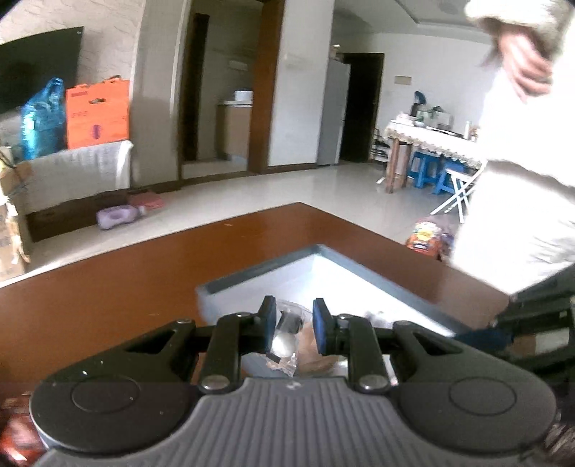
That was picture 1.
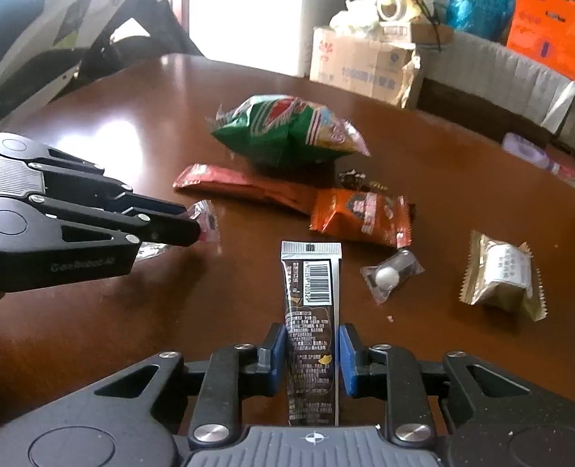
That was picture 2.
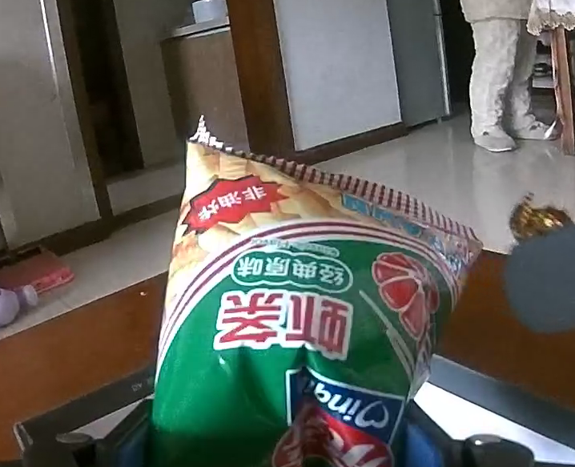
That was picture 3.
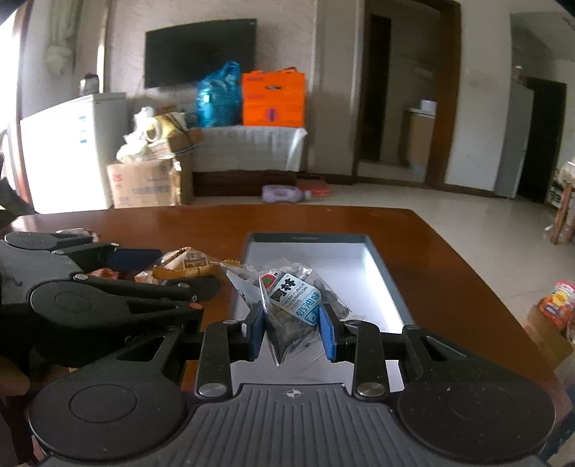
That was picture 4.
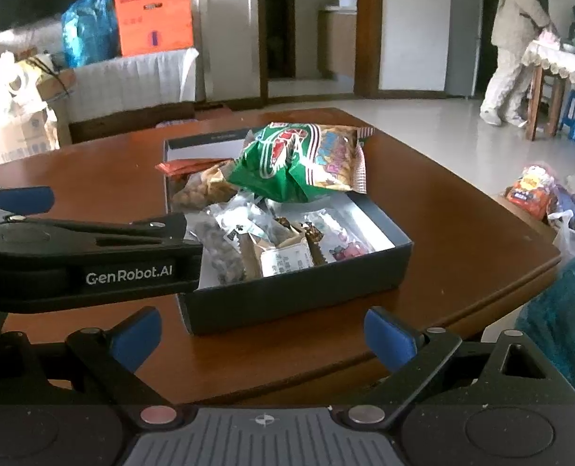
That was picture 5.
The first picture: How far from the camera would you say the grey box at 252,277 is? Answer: 0.32 m
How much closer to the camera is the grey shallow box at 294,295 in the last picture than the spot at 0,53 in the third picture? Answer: 1.85 m
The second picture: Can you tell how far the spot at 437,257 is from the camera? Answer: 0.26 m
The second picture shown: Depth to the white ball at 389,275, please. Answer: 0.23 m
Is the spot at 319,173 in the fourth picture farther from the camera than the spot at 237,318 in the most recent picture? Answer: Yep
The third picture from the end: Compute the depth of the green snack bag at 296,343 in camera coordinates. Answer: 0.12 m
